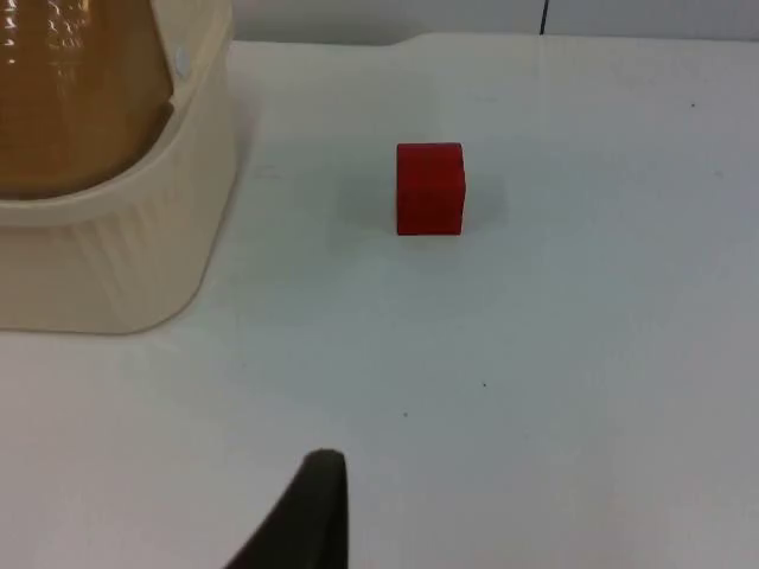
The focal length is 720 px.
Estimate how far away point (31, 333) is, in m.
0.51
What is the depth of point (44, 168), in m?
0.39
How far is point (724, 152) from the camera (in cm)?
61.7
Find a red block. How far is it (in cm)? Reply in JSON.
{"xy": [429, 189], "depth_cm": 52.1}
